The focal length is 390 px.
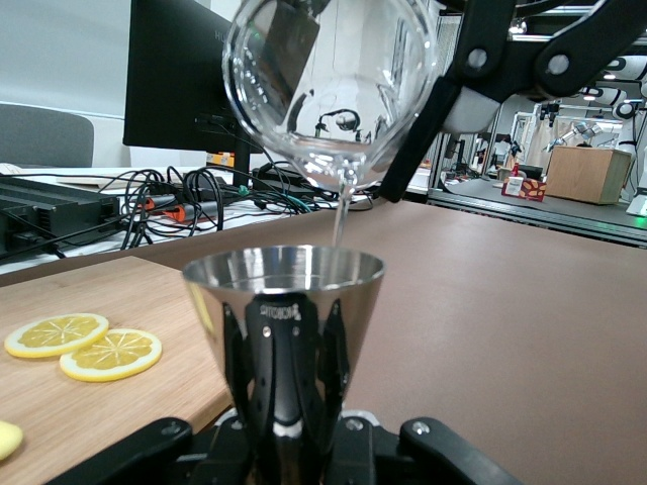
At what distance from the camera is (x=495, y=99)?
178mm

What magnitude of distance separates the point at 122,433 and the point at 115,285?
0.201m

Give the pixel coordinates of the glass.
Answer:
(330, 86)

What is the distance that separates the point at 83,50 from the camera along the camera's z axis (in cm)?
205.0

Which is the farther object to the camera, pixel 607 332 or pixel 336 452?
pixel 607 332

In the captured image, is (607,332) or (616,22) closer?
(616,22)

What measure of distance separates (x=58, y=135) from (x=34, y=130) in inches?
3.49

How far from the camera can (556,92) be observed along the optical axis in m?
0.168

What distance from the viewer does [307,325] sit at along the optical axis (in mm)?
84

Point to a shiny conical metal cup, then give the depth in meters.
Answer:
(282,302), 0.082 meters

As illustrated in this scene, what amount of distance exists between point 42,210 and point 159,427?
0.468 m

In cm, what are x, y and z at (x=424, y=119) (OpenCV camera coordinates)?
(6.1, -8.1, 24.8)

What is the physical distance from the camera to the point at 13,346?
9.68 inches

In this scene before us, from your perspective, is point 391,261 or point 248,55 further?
point 391,261

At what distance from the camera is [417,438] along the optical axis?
0.358ft

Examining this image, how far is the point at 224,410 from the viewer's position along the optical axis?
0.797ft

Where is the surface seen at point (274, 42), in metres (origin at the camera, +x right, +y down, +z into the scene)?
(-0.035, -0.133, 0.254)

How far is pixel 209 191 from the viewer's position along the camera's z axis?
0.790 m

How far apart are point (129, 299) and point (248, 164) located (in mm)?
729
